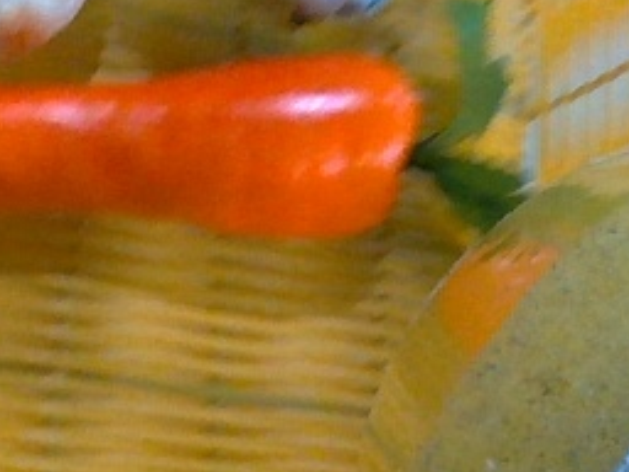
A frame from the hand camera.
camera depth of the point at (163, 232): 24.7 cm
camera depth of the point at (101, 281): 24.0 cm
camera depth of the point at (551, 283): 7.4 cm
camera depth of the point at (554, 360): 7.4 cm
camera depth of the point at (278, 374): 24.5 cm
camera depth of the point at (345, 200): 22.6 cm
point-to-point distance the point at (271, 342)–the point at (554, 360): 17.7 cm
